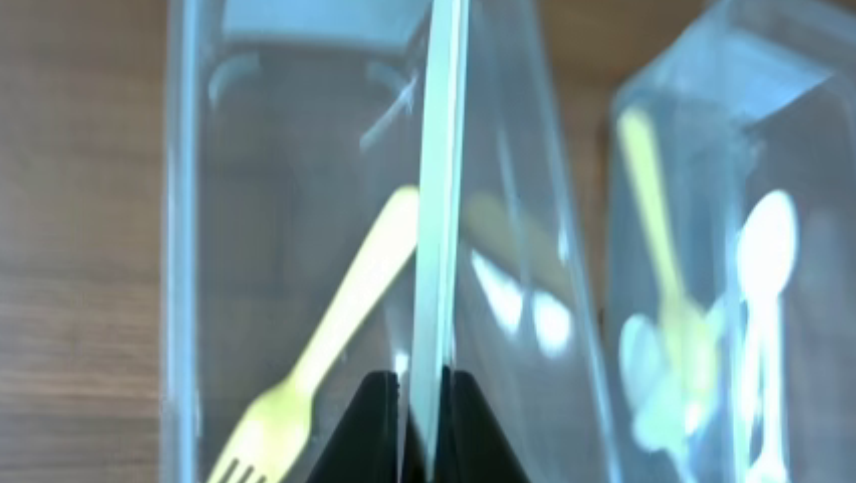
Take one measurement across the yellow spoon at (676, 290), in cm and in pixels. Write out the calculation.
Physical span ≈ 16.9 cm
Edge pixels: (629, 109), (708, 408)
Span in pixels = sqrt((708 - 629)^2 + (408 - 109)^2) = 309 px
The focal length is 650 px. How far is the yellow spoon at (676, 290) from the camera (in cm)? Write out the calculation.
Distance from the camera = focal length * physical span / span in pixels = 650 * 16.9 / 309 = 35.6 cm
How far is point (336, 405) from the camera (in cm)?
27.6
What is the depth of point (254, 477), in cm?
25.3
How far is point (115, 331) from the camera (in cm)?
25.7
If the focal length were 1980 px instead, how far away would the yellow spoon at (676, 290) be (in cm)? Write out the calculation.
Distance from the camera = focal length * physical span / span in pixels = 1980 * 16.9 / 309 = 108.3 cm
